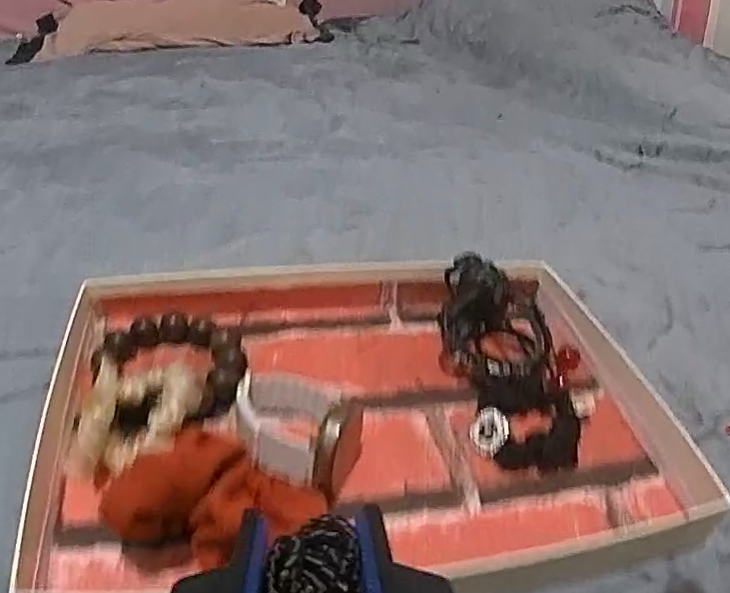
> Next: depth of pixel (352, 1) minus depth of pixel (363, 488).
About 136.9 cm.
> Does the camera see pixel (713, 302) at a greater distance than pixel (215, 100)? Answer yes or no.
No.
> From where the camera is, is pixel (400, 31) the more distant one compared to pixel (539, 328)? Answer yes or no.
Yes.
> Camera distance of pixel (71, 499)?
About 26.3 cm.
> Give me the direct distance from pixel (539, 328) to pixel (713, 302).
About 23.1 cm.
